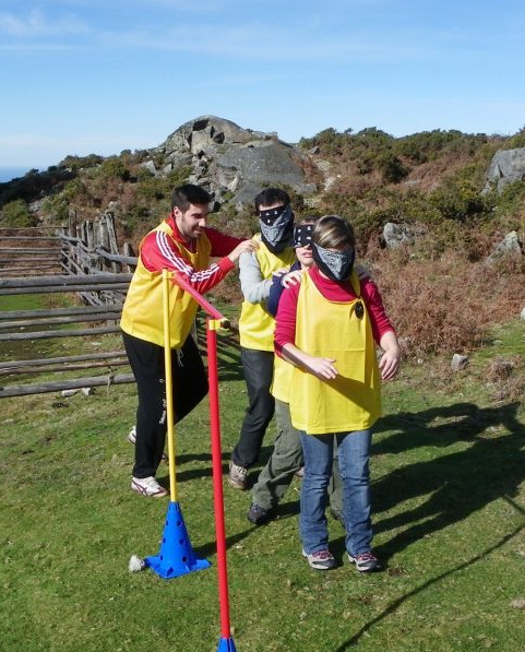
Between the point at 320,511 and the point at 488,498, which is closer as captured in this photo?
the point at 320,511

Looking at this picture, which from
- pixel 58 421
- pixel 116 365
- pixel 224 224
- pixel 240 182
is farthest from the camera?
pixel 240 182

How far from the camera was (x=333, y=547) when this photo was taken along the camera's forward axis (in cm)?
432

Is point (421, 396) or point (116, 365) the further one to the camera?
point (116, 365)

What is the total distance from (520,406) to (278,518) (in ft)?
9.73

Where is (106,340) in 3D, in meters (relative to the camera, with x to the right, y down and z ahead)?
(-2.40, 0.22, 11.53)

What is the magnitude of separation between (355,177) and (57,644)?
937 inches

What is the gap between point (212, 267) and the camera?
4.62 meters

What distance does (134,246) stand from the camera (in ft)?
70.5

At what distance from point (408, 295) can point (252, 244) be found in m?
6.09

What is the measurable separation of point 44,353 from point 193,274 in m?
7.11

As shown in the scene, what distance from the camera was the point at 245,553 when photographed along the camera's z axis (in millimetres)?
4319

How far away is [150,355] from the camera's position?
4965 mm

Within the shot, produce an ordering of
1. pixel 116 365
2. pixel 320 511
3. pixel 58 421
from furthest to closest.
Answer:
pixel 116 365 → pixel 58 421 → pixel 320 511

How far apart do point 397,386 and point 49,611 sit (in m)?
4.89

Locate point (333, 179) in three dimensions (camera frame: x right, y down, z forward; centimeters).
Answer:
(258, -531, 2703)

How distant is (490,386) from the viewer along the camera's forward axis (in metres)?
7.33

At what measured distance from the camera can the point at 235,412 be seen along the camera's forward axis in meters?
7.26

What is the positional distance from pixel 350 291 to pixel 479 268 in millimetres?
9016

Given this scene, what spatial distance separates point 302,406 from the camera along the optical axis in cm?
380

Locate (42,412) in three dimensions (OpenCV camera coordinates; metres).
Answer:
(-2.29, 0.89, 7.81)

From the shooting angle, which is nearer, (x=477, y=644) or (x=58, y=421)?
(x=477, y=644)

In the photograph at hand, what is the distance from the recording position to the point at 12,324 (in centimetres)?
878
